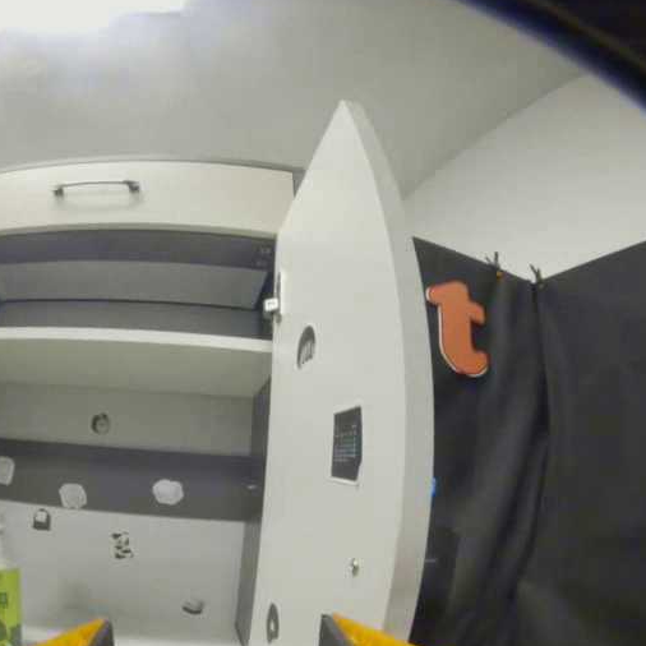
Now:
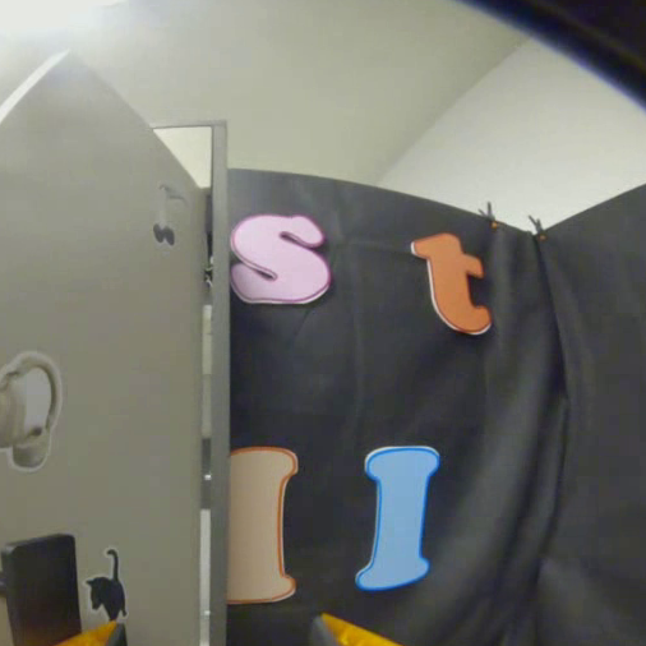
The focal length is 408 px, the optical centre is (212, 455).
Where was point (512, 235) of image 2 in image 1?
[513, 284]
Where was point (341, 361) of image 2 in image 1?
hidden
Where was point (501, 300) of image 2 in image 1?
[498, 346]
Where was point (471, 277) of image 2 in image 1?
[474, 323]
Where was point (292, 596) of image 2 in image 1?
hidden
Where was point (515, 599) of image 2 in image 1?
[494, 613]
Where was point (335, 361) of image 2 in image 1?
hidden
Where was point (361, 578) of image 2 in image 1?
hidden
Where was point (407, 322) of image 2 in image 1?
hidden
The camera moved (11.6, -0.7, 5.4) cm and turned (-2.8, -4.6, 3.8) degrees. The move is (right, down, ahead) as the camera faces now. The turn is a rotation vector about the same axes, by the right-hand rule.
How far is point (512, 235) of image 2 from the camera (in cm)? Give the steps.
Match in image 1: (513, 284)
Lens distortion: too large to triangulate
Estimated depth ≈ 66.8 cm
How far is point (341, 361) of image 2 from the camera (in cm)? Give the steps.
Match in image 1: hidden, so can't triangulate
Estimated depth ≈ 68.6 cm
